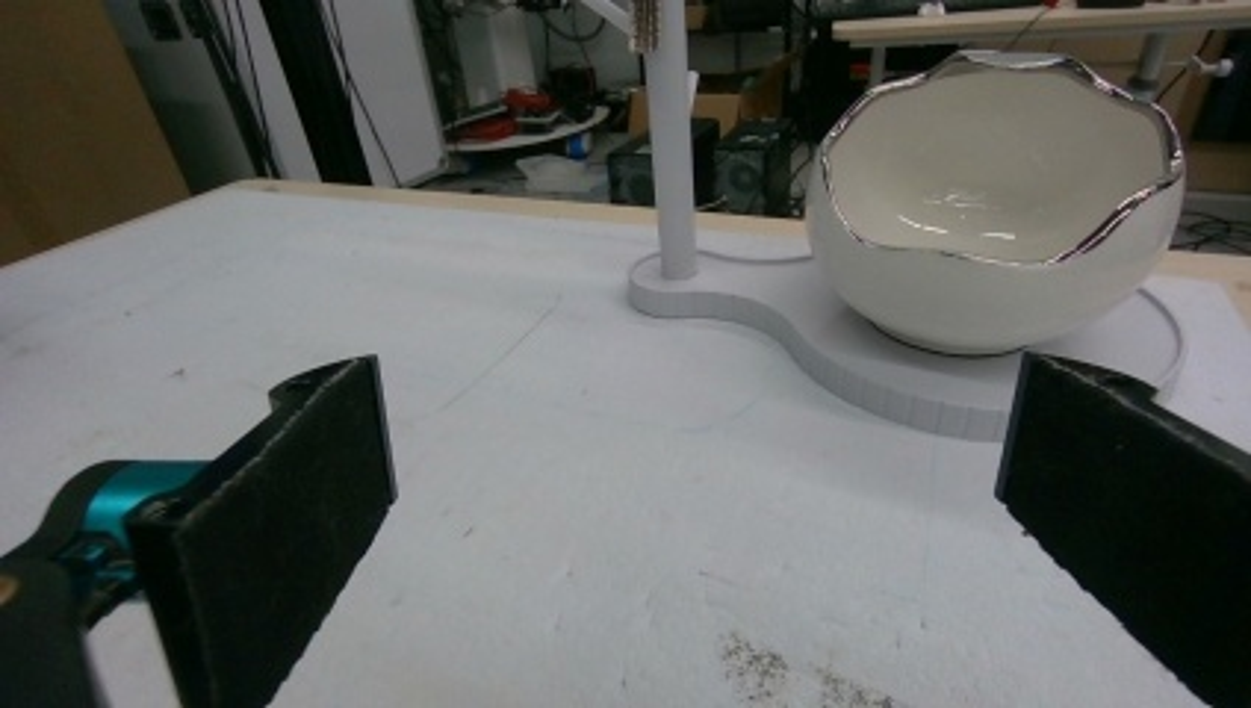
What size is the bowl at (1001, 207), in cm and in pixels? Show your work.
Physical size ≈ 12.5 cm
Opposite edges: (997, 51), (997, 352)
Size in the image = 352 - 51 = 301 px
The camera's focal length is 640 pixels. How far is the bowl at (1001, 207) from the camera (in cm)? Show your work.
Depth = focal length × physical size / size in the image = 640 × 12.5 / 301 = 26.6 cm
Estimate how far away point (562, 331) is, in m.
0.343
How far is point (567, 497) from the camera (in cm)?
24.0
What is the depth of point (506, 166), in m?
2.894
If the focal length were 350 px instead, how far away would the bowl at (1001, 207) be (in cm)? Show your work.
Depth = focal length × physical size / size in the image = 350 × 12.5 / 301 = 14.5 cm
